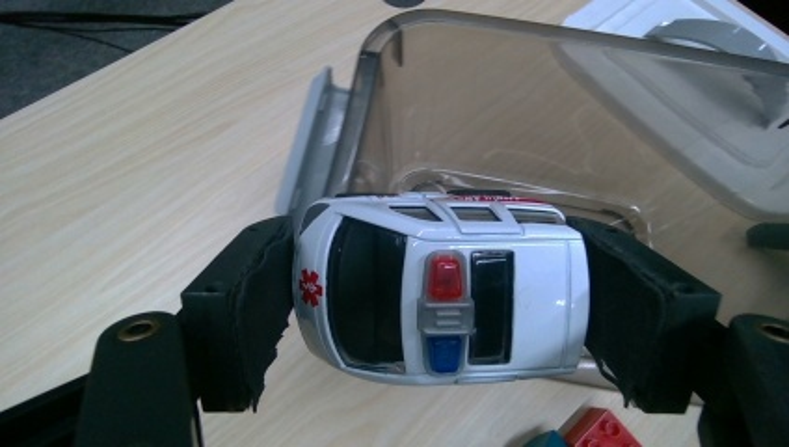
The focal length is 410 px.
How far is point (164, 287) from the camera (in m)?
0.276
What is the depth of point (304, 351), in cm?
26.5
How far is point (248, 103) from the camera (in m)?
0.333
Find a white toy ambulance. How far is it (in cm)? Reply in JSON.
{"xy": [445, 285], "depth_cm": 7.6}
